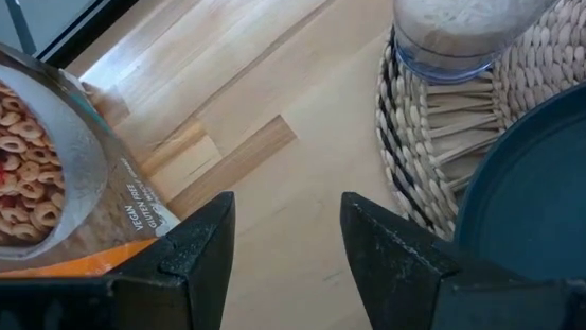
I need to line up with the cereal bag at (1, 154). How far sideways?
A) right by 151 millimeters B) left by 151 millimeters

B

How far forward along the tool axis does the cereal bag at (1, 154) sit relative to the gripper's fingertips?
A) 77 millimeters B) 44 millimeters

A

